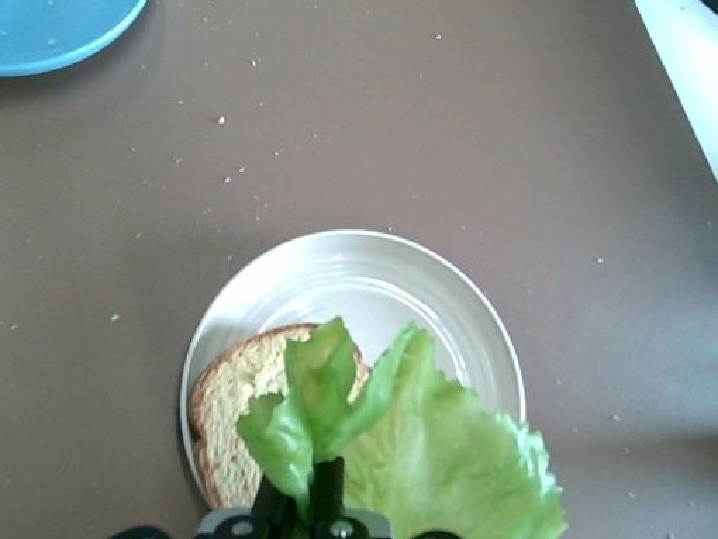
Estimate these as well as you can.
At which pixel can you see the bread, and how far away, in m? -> <235, 403>, 0.274 metres
